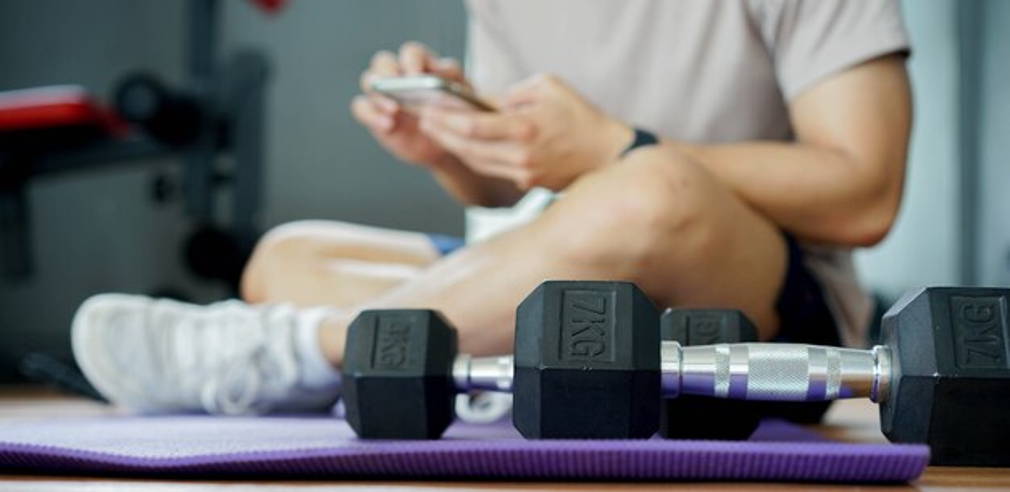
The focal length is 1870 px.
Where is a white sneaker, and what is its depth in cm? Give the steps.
Location: (192, 355)
Opposite edges: (73, 339), (334, 381)
Size in the image = sqrt((334 - 73)^2 + (381 - 339)^2) = 264 px
Physical size: about 22.7 cm
Depth = focal length * physical size / size in the image = 1870 * 22.7 / 264 = 160.8 cm
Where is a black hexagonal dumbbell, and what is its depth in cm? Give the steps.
Location: (434, 370)
Opposite edges: (344, 379), (734, 341)
Size in the image = sqrt((734 - 344)^2 + (379 - 341)^2) = 392 px
Physical size: about 25.5 cm
Depth = focal length * physical size / size in the image = 1870 * 25.5 / 392 = 121.6 cm
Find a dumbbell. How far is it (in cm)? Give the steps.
Location: (433, 375)
Opposite edges: (342, 368), (746, 404)
Size in the image = sqrt((746 - 342)^2 + (404 - 368)^2) = 406 px
Physical size: about 26.4 cm
Depth = focal length * physical size / size in the image = 1870 * 26.4 / 406 = 121.6 cm
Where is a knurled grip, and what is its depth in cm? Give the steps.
Location: (775, 371)
Opposite edges: (663, 370), (888, 375)
Size in the image = sqrt((888 - 663)^2 + (375 - 370)^2) = 225 px
Physical size: about 13.9 cm
Depth = focal length * physical size / size in the image = 1870 * 13.9 / 225 = 115.5 cm
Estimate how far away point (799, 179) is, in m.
1.505
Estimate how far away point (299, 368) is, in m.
1.546
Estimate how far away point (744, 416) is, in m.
1.250
